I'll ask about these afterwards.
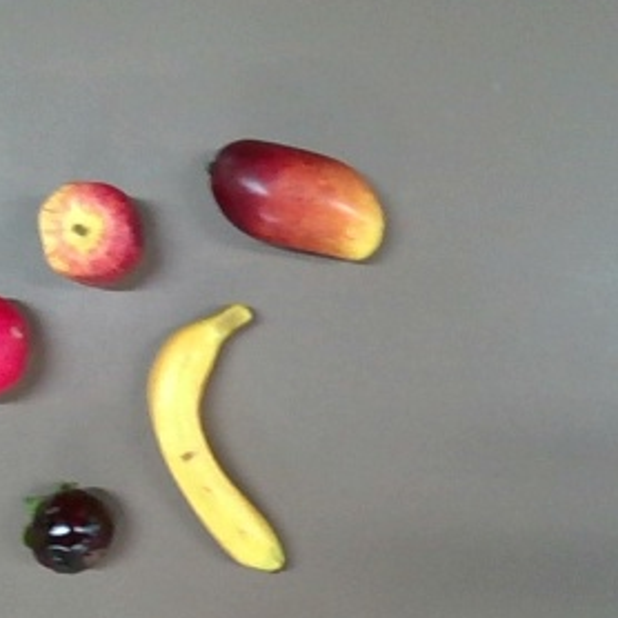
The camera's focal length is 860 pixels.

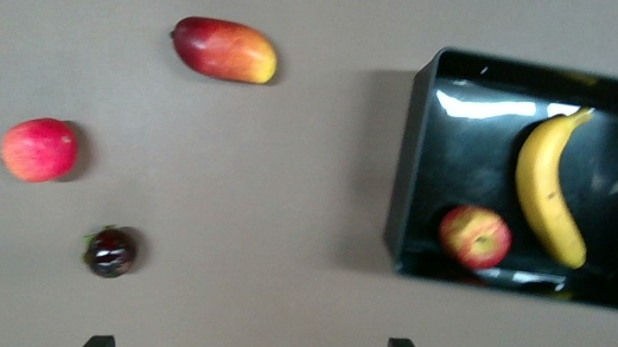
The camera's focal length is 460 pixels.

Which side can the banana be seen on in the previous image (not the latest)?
Left
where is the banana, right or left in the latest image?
Right
